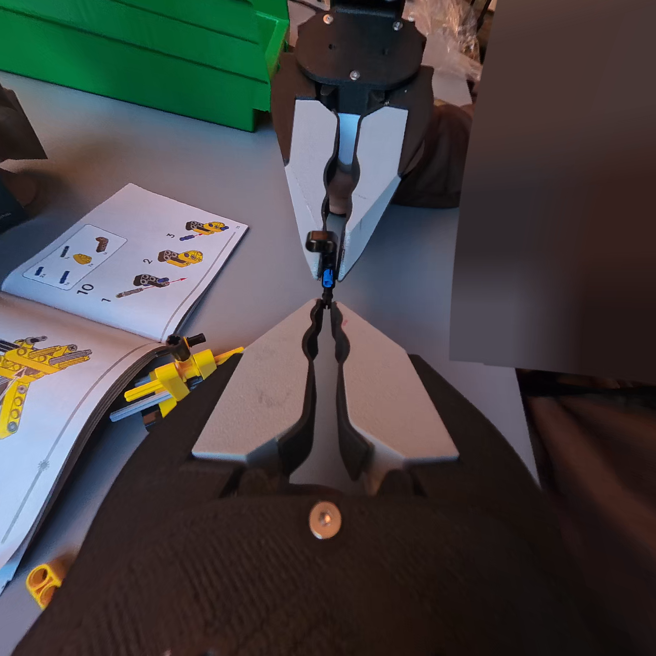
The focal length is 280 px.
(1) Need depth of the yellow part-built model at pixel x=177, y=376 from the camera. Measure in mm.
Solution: Looking through the camera, the yellow part-built model at pixel x=177, y=376 is about 126 millimetres away.
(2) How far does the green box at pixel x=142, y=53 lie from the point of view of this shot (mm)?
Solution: The green box at pixel x=142, y=53 sits 247 millimetres from the camera.
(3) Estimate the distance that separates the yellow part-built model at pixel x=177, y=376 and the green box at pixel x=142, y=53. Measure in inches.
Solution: A string stretched from the yellow part-built model at pixel x=177, y=376 to the green box at pixel x=142, y=53 would measure 12.2 inches.
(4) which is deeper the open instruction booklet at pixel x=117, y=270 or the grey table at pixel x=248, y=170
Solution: Of the open instruction booklet at pixel x=117, y=270 and the grey table at pixel x=248, y=170, the one sitting further away is the grey table.
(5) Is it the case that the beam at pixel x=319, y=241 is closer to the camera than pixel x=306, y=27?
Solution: yes
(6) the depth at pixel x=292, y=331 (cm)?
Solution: Pixel x=292, y=331 sits 10.6 centimetres from the camera.
